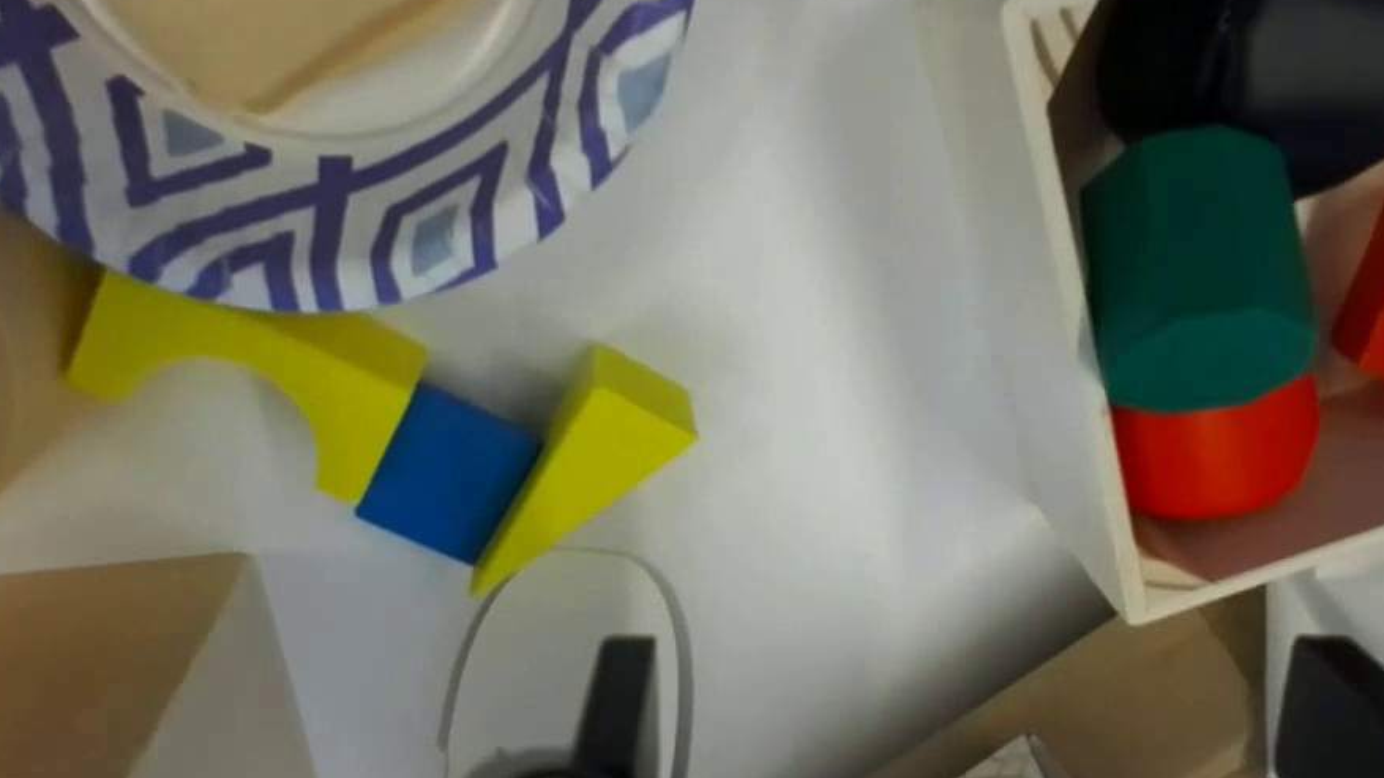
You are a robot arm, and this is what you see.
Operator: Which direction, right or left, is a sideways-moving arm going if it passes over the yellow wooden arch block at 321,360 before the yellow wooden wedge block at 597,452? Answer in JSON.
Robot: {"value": "right"}
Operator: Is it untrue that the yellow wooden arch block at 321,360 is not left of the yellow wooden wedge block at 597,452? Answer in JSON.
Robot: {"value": "yes"}
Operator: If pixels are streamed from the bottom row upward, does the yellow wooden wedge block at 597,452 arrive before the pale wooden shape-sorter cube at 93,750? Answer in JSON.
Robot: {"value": "no"}
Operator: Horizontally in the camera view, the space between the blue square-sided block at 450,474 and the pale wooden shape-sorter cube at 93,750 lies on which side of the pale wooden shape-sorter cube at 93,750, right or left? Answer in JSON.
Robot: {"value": "right"}
